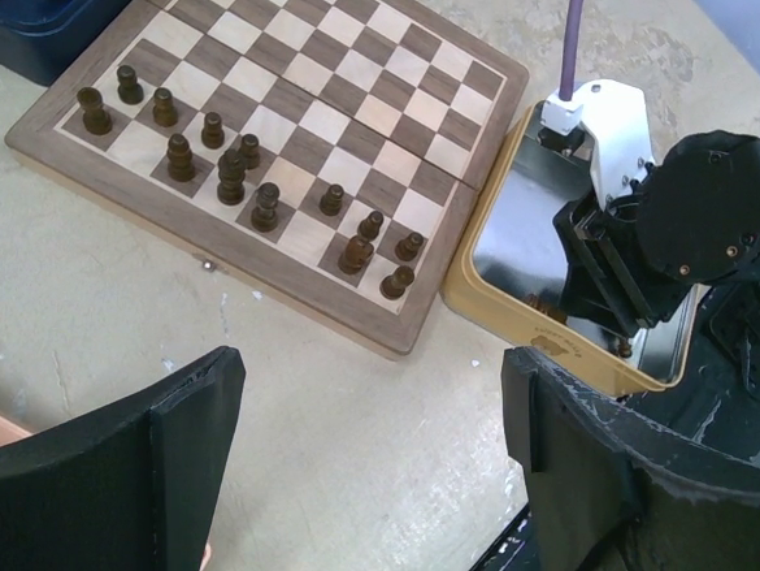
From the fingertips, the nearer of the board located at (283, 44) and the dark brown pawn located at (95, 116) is the dark brown pawn.
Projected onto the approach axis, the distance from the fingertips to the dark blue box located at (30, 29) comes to 24.9 cm.
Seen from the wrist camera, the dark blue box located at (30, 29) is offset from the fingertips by 22.1 cm to the left.
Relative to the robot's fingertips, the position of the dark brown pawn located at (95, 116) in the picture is higher.
